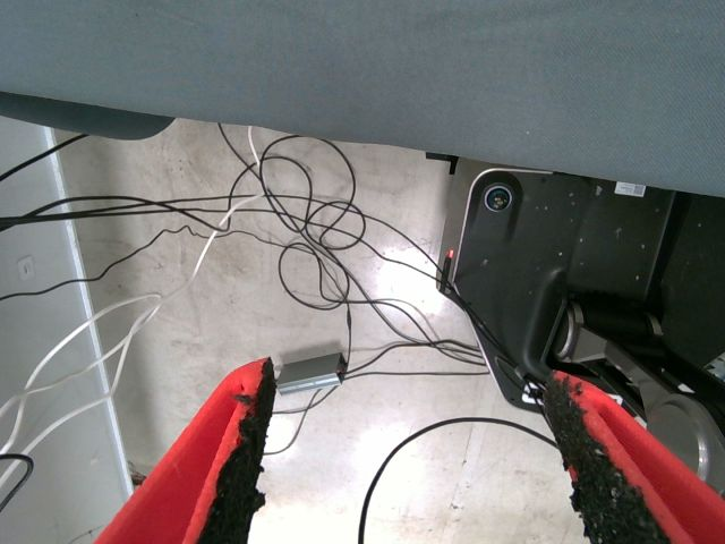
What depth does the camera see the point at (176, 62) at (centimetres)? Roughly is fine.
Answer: 21 centimetres.
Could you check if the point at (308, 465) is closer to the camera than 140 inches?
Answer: Yep.
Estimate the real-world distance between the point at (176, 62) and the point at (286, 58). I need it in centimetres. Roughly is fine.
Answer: 5 centimetres.
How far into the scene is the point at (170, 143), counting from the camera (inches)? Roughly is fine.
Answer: 47 inches.
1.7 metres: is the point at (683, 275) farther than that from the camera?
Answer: Nope.
